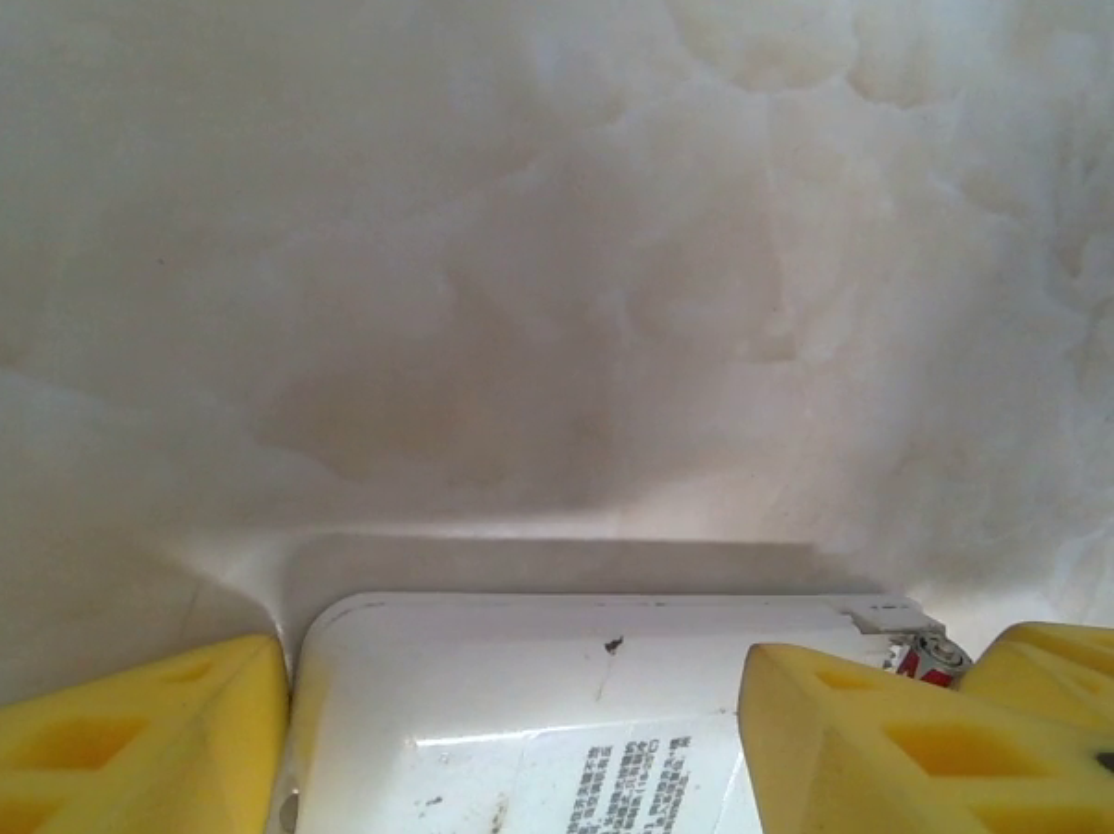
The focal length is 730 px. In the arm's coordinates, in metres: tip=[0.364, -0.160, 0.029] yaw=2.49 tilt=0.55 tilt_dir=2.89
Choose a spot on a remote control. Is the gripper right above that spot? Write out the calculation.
Remote control: pixel (541, 738)
Where the gripper would land: (515, 676)
Error right in the picture ≈ 0.002 m
Error up in the picture ≈ -0.009 m
Picture right, in the arm's axes = (cos(yaw), sin(yaw)) = (cos(2.49), sin(2.49)) = (-0.795, 0.606)
Picture up, in the arm's axes = (-sin(yaw), cos(yaw)) = (-0.606, -0.795)
Move = error right · picture right + error up · picture up = 0.002 · (-0.795, 0.606) + (-0.009) · (-0.606, -0.795) = (0.004, 0.008) m
New position = tip + move = (0.364, -0.160) + (0.004, 0.008) = (0.368, -0.152) m
Length of the move = √(0.004² + 0.008²) = 0.009 m
Lined up (within 0.02 m)? 0.009 < 0.02, so yes
